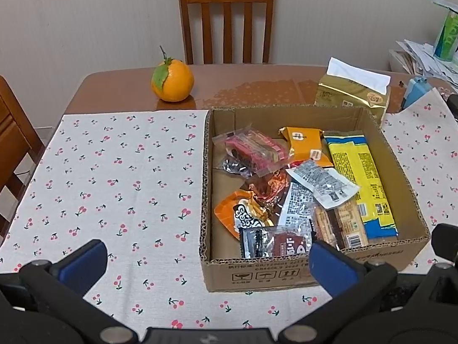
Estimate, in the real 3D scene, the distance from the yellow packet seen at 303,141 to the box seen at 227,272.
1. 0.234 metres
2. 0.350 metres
1. 0.234 metres

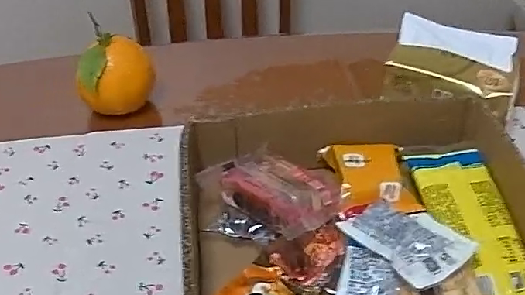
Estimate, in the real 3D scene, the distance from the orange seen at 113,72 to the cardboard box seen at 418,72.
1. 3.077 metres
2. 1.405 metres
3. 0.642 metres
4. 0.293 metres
4. 0.293 metres

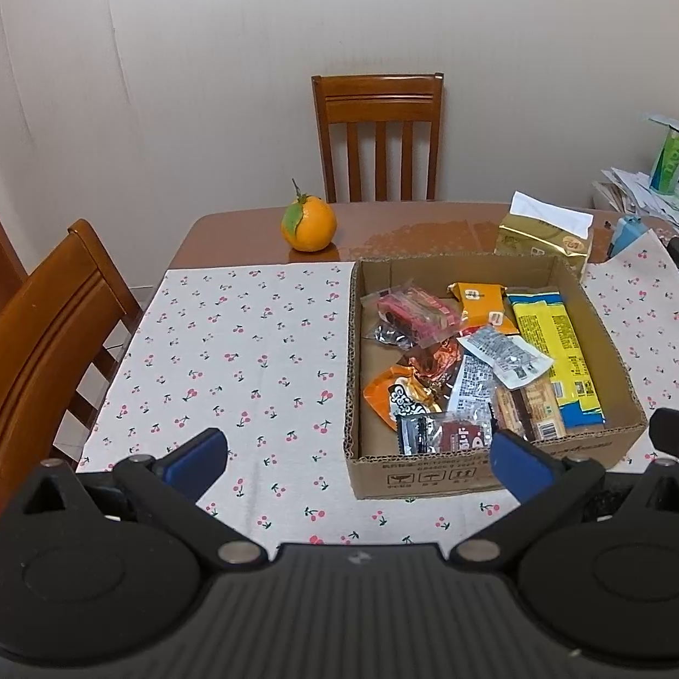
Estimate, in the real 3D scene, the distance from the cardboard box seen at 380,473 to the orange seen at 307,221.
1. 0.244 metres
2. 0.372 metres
2. 0.372 metres

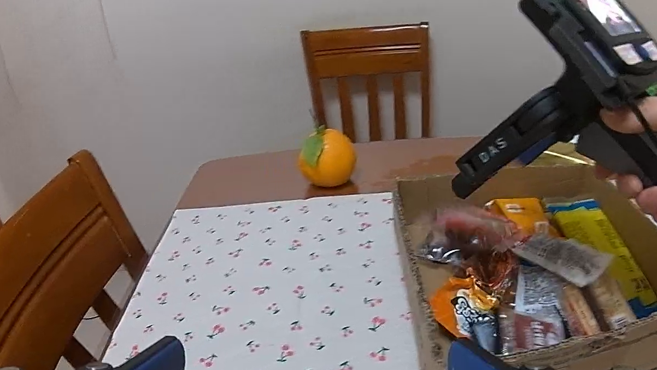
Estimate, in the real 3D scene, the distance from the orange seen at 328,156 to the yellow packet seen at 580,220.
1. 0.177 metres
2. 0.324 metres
2. 0.324 metres

